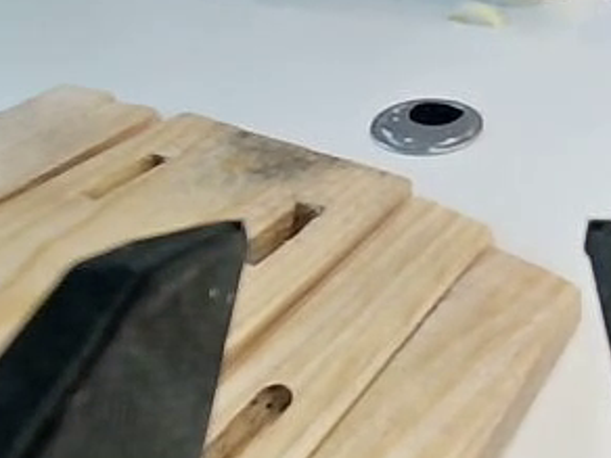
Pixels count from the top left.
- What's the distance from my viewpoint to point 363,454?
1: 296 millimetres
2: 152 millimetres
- 2
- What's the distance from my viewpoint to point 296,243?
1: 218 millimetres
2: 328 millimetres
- 1
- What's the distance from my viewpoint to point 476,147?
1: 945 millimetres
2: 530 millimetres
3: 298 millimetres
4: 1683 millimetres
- 3
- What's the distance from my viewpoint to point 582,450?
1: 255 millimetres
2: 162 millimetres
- 2
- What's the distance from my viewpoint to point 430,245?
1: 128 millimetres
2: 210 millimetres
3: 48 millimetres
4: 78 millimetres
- 2
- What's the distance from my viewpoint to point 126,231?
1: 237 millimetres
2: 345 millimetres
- 1
